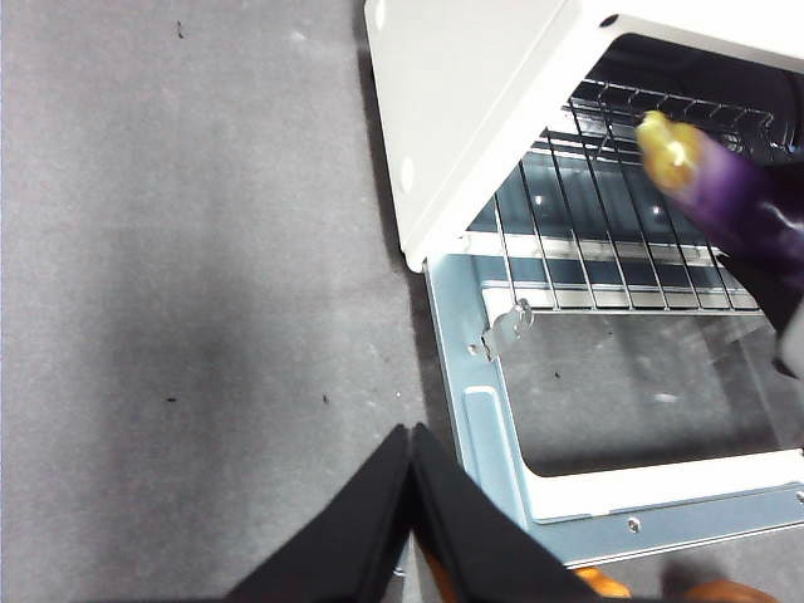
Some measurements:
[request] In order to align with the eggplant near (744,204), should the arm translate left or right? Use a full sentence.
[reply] From the hand's current position, the eggplant near (744,204) is to the right.
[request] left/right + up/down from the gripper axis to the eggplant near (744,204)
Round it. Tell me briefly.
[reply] It's 15 cm right and 2 cm up.
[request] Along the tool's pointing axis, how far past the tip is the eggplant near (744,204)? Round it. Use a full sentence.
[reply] Projected onto the approach axis, the distance from the fingertips to the eggplant near (744,204) comes to 16 cm.
